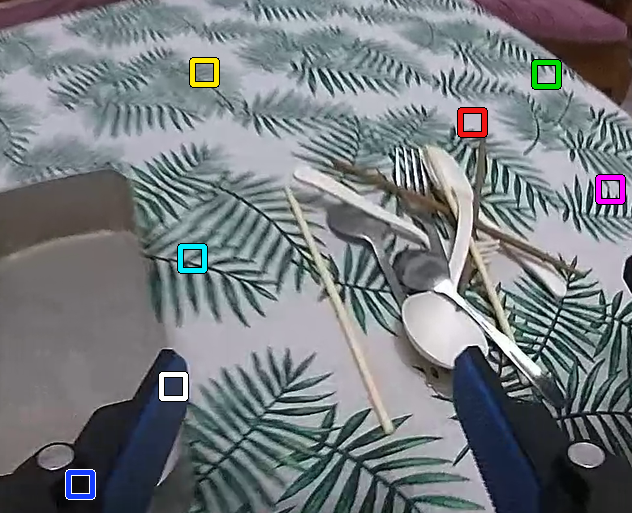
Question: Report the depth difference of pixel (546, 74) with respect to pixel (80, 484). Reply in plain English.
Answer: The extra depth of pixel (546, 74) over pixel (80, 484) is 18.9 inches.

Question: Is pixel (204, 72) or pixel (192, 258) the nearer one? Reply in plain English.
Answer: The nearer to the camera, of pixel (204, 72) and pixel (192, 258), is pixel (192, 258).

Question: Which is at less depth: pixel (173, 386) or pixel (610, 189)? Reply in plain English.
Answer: Of pixel (173, 386) and pixel (610, 189), the camera is closer to pixel (173, 386).

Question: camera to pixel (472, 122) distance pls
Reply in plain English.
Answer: The camera sees pixel (472, 122) at a depth of 17.9 inches.

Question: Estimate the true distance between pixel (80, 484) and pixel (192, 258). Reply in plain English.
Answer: The 3D distance between pixel (80, 484) and pixel (192, 258) comes to 10.1 inches.

